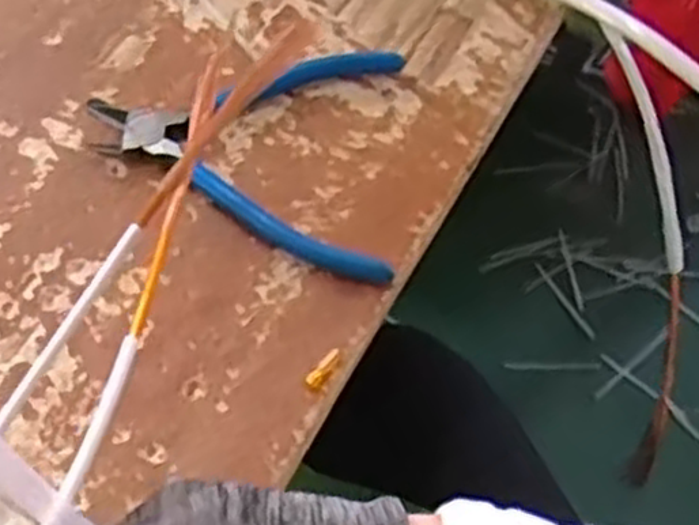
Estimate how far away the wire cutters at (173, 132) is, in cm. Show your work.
Edges: (88, 100), (392, 279)
Physical span ≈ 16.2 cm
Span in pixels = √((392 - 88)² + (279 - 100)²) = 353 px
Focal length ≈ 980 px
Depth = focal length · physical span / span in pixels = 980 · 16.2 / 353 = 45.0 cm
